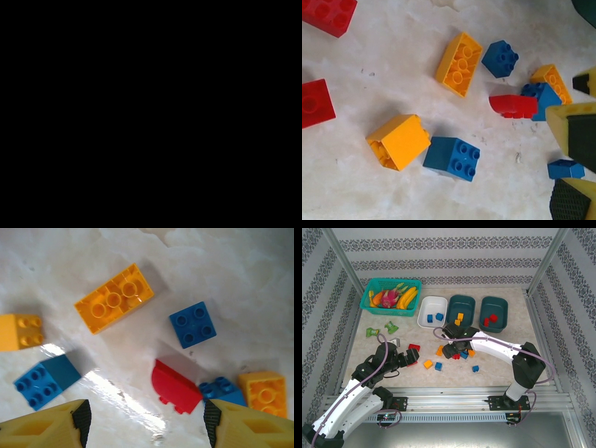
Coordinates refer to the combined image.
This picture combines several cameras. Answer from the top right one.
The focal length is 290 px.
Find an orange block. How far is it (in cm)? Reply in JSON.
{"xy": [397, 141], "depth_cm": 23.7}
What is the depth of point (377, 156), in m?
0.258
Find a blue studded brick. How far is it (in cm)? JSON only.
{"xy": [452, 157], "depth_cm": 25.6}
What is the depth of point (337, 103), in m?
0.246
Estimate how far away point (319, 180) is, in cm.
23.2
